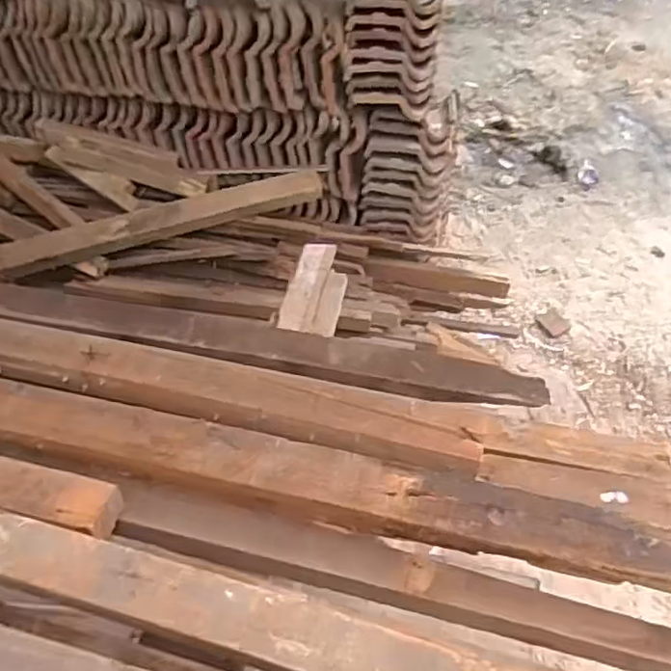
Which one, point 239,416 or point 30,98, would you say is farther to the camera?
point 30,98

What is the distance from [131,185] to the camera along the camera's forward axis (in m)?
1.575

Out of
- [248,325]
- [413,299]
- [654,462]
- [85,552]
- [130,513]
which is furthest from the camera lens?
[413,299]

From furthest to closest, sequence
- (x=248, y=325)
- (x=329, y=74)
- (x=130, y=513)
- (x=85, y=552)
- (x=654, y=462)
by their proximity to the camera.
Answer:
(x=329, y=74)
(x=248, y=325)
(x=654, y=462)
(x=130, y=513)
(x=85, y=552)

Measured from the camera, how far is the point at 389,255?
67.23 inches

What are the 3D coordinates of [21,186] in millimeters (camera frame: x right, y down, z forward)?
(-839, -398, 1633)

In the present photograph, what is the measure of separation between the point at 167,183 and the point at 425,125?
0.701 metres

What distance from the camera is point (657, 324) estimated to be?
2.066 metres

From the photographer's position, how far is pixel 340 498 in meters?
0.599

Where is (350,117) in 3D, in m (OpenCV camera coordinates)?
(0.040, -0.579, 1.619)

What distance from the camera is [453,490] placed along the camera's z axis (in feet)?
2.006

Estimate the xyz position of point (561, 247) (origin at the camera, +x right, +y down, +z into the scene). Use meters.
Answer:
(0.887, -0.346, 2.394)

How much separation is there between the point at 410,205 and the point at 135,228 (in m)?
0.745

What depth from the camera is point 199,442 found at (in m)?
0.647

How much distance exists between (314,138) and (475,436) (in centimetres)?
118.2

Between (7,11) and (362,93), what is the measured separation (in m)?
0.936

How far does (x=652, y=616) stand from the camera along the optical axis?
137.6cm

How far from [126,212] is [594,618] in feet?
4.507

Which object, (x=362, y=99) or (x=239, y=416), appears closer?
(x=239, y=416)

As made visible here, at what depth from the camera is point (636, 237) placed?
2456 millimetres

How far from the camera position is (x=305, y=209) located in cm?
175.7

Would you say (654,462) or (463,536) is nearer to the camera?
(463,536)

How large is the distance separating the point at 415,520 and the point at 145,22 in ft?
4.640
